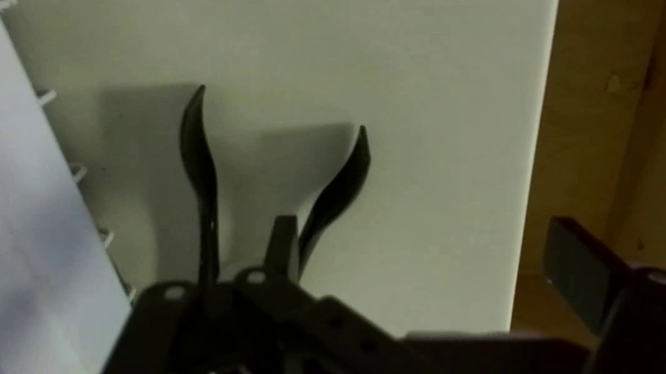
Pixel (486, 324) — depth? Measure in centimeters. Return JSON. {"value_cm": 24.2}
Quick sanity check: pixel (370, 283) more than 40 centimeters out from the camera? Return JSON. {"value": false}
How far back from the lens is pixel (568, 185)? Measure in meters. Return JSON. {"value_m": 0.387}
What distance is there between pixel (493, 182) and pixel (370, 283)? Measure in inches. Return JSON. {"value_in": 3.1}
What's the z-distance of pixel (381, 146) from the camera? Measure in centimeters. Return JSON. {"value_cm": 19.2}
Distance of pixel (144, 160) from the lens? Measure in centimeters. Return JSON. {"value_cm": 20.3}
